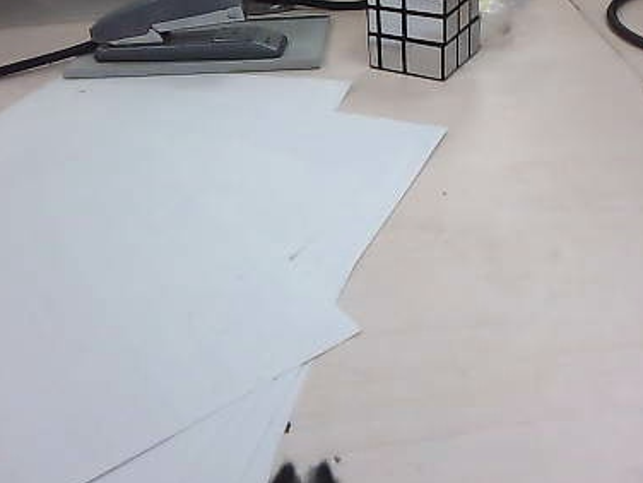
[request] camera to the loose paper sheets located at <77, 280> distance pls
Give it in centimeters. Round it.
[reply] 37 cm
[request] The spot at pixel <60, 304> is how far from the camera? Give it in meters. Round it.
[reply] 0.35 m
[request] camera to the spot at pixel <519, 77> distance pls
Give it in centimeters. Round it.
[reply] 49 cm
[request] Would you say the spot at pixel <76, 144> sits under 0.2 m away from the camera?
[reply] No
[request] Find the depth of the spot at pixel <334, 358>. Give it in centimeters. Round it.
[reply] 31 cm
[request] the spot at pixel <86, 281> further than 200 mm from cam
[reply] Yes
